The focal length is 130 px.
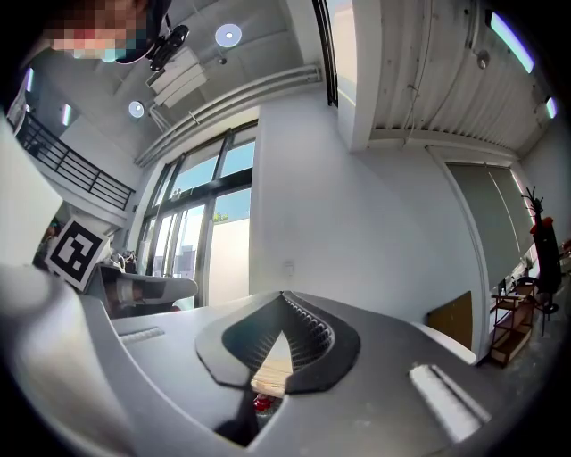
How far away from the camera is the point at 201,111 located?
92.54 inches

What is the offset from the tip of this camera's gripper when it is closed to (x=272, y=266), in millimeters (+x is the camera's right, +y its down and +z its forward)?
(-91, 287, 1003)

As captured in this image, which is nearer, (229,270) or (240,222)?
(229,270)

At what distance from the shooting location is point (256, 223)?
1284mm

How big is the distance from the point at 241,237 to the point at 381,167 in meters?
1.776

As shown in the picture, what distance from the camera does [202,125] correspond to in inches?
101.73

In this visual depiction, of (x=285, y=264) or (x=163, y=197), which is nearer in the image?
(x=285, y=264)

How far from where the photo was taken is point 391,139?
3.639ft

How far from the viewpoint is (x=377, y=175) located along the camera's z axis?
1.128 meters

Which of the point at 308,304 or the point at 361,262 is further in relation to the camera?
the point at 361,262

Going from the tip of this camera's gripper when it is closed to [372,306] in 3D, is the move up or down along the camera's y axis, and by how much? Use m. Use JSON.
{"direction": "down", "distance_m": 0.538}

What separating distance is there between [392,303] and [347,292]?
0.364 meters

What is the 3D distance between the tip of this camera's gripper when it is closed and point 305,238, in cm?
102.7

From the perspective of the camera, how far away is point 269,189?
1.383 m

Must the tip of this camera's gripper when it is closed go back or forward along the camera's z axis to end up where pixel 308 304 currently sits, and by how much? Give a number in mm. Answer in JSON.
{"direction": "back", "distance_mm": 22}

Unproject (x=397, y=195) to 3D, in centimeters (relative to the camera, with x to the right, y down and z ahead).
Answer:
(104.5, -28.0, 101.3)

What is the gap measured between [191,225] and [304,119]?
243.2cm

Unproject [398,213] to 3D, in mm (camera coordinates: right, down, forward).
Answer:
(994, -109, 966)

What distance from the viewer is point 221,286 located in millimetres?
1484

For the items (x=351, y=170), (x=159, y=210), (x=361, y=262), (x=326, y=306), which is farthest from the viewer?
(x=159, y=210)

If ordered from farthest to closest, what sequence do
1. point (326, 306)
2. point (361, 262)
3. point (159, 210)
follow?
1. point (159, 210)
2. point (361, 262)
3. point (326, 306)

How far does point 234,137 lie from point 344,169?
262.7 cm

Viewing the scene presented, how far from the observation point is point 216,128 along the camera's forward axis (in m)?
2.605

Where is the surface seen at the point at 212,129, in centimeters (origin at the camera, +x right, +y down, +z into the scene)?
(-173.0, -233.8, 263.2)

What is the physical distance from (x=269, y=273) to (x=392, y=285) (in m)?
0.979

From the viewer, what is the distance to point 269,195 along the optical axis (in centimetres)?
135.9

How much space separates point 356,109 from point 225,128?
10.011 feet
